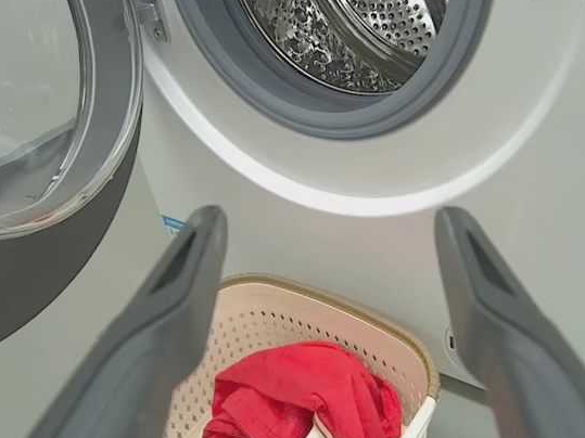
Operator: Let me know whether the spot at pixel (92, 143) is farther from the camera than 39 inches.
Robot: Nope.
Operator: Camera distance of the spot at pixel (583, 197), in inches?
Robot: 15.0 inches.
Operator: Tell me which of the spot at pixel (58, 320) and the spot at pixel (316, 210) sits nearer to the lens.
Robot: The spot at pixel (316, 210).
Operator: camera distance: the spot at pixel (245, 187) less than the spot at pixel (488, 0)?
Robot: Nope.
